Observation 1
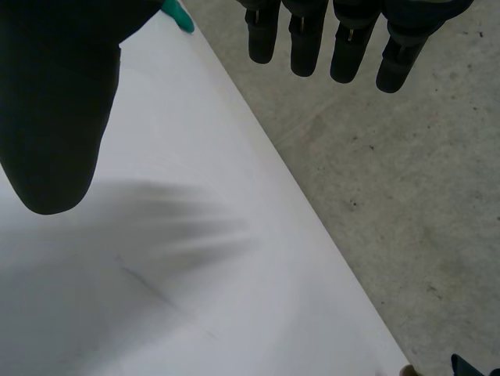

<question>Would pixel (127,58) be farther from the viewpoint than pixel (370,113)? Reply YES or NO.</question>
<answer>NO</answer>
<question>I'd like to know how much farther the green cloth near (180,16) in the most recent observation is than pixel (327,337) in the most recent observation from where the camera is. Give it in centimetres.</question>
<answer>29.9 cm</answer>
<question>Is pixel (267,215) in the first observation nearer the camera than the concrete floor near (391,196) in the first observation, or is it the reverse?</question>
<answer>pixel (267,215) in the first observation</answer>
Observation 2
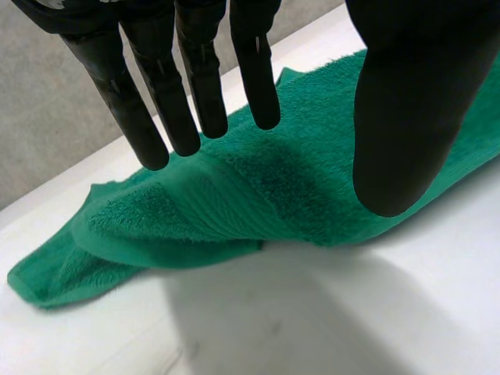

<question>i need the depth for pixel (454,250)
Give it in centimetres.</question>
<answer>13.2 cm</answer>
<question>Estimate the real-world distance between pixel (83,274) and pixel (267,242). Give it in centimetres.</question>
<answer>13.2 cm</answer>
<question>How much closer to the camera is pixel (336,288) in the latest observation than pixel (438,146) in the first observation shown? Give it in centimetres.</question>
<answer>42.4 cm</answer>
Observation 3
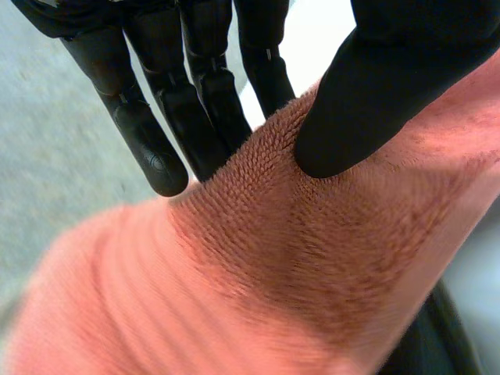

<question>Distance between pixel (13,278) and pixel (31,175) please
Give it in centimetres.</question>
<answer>16.2 cm</answer>
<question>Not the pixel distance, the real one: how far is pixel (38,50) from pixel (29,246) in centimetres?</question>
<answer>31.6 cm</answer>
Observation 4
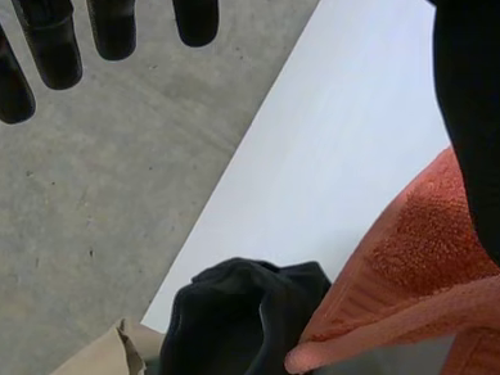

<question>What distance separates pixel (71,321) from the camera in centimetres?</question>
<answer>60.9 cm</answer>
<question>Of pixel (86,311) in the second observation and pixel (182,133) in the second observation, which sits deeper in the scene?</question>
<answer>pixel (86,311) in the second observation</answer>
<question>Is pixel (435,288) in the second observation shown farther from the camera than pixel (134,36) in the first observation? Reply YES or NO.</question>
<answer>NO</answer>
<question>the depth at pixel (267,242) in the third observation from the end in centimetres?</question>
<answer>17.8 cm</answer>
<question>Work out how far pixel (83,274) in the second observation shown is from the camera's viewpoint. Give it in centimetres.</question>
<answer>21.1 cm</answer>
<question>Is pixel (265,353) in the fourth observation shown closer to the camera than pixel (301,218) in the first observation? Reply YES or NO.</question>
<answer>YES</answer>
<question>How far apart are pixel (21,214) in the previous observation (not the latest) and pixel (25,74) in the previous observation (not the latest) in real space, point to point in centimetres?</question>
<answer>22.2 cm</answer>
